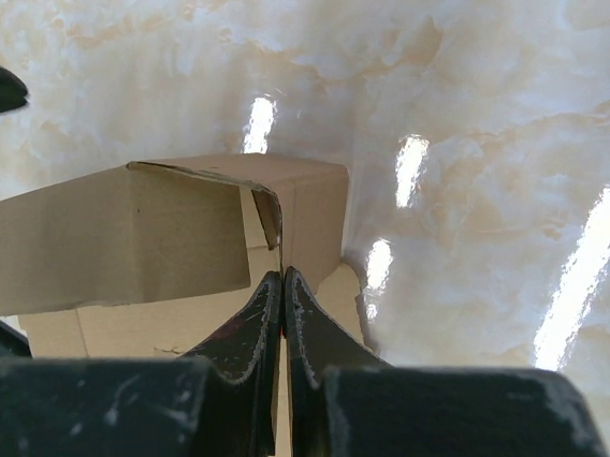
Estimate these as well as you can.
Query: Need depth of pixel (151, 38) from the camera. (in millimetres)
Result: ~249 millimetres
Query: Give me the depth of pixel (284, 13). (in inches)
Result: ~8.4 inches
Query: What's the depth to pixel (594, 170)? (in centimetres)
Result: ~17.3 centimetres
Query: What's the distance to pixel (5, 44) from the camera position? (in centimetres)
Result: ~30.1 centimetres
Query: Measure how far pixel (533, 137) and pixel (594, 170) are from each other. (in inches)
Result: ~1.1 inches
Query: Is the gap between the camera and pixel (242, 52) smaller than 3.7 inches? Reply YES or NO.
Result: NO
